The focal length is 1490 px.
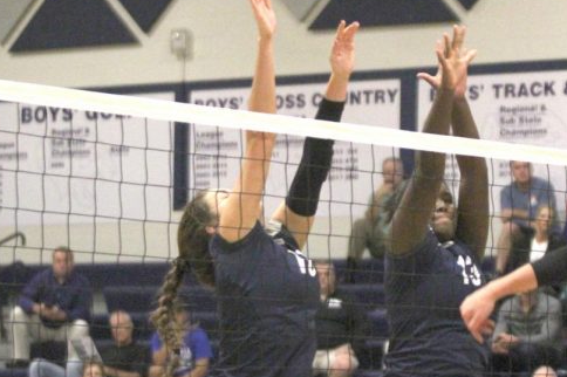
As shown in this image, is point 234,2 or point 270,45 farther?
point 234,2

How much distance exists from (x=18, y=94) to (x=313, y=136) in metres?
1.13

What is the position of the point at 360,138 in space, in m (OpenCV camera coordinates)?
(0.30, -0.19, 5.78)

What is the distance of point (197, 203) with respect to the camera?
557cm

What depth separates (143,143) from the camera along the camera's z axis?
55.4 feet

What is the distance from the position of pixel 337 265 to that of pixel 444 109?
395 inches

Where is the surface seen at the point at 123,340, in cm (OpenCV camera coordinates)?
(-139, 132, 1304)

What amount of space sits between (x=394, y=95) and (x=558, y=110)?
192 centimetres

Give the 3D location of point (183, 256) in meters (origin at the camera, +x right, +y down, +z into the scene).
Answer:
(-0.37, 0.26, 5.61)

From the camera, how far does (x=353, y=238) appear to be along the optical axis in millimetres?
14135

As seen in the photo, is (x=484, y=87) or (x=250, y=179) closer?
(x=250, y=179)

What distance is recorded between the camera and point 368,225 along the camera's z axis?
1419cm

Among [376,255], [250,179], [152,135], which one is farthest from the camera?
[152,135]

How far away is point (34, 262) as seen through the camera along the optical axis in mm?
17536

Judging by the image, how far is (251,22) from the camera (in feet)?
57.8

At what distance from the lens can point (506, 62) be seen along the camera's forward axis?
16166 millimetres

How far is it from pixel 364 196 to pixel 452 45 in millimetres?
10876

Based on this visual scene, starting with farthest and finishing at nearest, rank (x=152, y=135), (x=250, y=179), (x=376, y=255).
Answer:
(x=152, y=135) > (x=376, y=255) > (x=250, y=179)

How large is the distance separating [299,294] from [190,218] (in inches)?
20.1

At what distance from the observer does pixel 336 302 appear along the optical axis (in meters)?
12.3

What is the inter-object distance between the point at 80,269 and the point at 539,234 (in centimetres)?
520

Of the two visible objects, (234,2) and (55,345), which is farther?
(234,2)

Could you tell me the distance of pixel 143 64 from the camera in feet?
59.4
